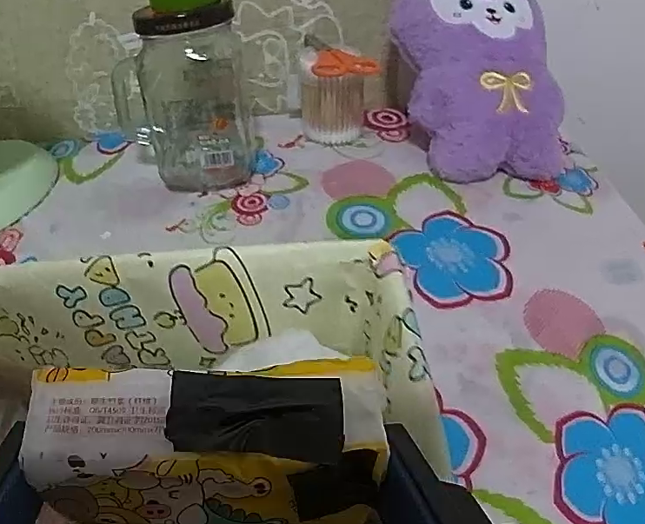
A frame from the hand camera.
Query: Find the depth of the spot at pixel column 359, row 507.
Result: Judging by eye, the spot at pixel column 359, row 507 is 10.9 centimetres from the camera.
Query: Which has more distance from the camera: the spot at pixel column 334, row 172 or the spot at pixel column 149, row 346?
Result: Of the pair the spot at pixel column 149, row 346 and the spot at pixel column 334, row 172, the one farther out is the spot at pixel column 334, row 172.
Query: Which one is deeper in the image, the spot at pixel column 462, row 497 or the spot at pixel column 84, row 251?
Result: When the spot at pixel column 84, row 251 and the spot at pixel column 462, row 497 are compared by camera distance, the farther is the spot at pixel column 84, row 251.
Query: I want to know how far the spot at pixel column 88, row 196 is from the camera.
Result: The spot at pixel column 88, row 196 has a depth from the camera of 41.0 centimetres.
